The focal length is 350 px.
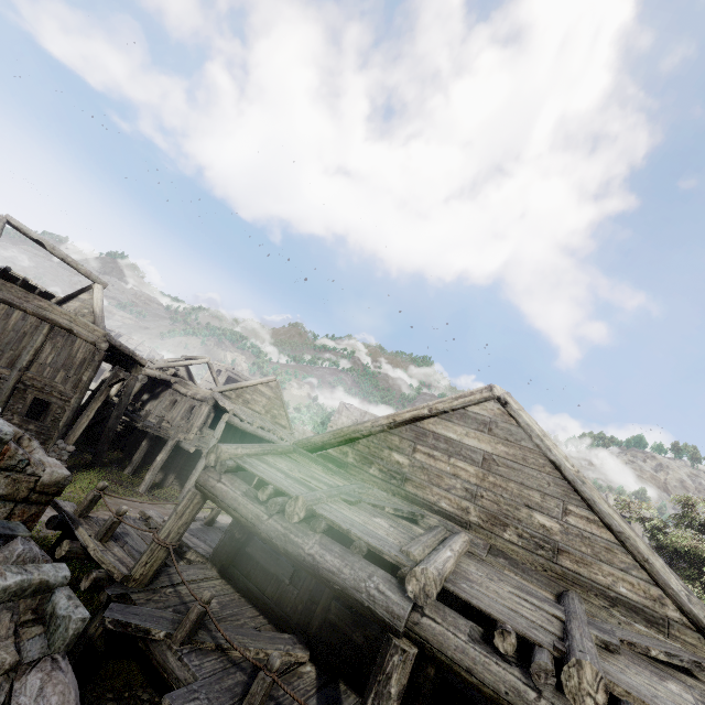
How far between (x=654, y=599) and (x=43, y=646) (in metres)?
8.39

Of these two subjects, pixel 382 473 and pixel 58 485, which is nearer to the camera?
pixel 58 485

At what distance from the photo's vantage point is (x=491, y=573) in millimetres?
5562

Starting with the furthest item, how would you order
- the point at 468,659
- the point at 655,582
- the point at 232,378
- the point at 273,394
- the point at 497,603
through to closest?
the point at 232,378 > the point at 273,394 > the point at 655,582 > the point at 497,603 > the point at 468,659

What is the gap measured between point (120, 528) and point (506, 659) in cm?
827

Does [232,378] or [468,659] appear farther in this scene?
[232,378]

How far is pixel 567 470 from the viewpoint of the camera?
6543mm

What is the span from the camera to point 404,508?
6852 millimetres

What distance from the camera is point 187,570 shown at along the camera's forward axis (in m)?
7.41

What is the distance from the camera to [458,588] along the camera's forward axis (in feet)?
15.8

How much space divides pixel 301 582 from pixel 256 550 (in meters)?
1.30

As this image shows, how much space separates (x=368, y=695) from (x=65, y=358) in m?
17.5

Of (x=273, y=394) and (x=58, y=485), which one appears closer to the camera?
(x=58, y=485)

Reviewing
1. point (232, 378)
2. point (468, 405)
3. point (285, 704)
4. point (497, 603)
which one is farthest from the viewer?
point (232, 378)

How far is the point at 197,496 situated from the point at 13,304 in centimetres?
1336

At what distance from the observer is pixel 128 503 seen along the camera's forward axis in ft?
47.5

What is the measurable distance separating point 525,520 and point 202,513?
638 inches

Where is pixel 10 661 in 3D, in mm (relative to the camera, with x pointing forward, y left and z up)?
(3785, 3673, -3318)

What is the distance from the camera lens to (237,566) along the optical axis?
314 inches

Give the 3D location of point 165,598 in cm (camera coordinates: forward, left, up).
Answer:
(630, 334, -440)

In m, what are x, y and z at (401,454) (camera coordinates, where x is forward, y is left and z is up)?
(8.07, -1.12, -2.33)

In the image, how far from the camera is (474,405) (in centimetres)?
782

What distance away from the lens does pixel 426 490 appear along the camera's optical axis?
24.6ft
